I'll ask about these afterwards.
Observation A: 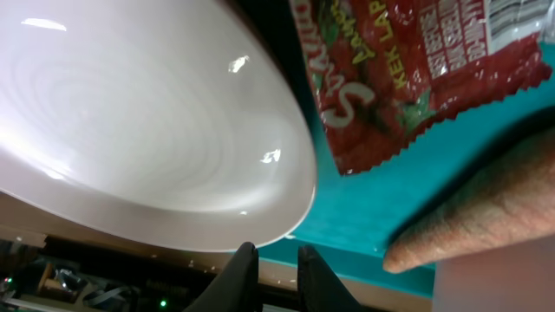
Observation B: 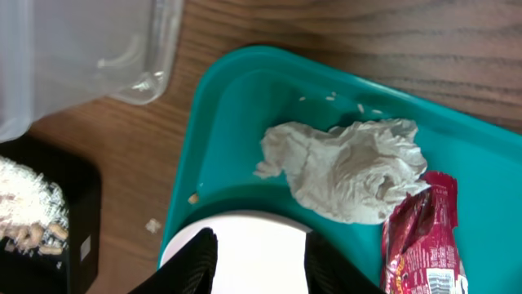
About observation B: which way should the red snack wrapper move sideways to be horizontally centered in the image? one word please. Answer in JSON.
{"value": "left"}
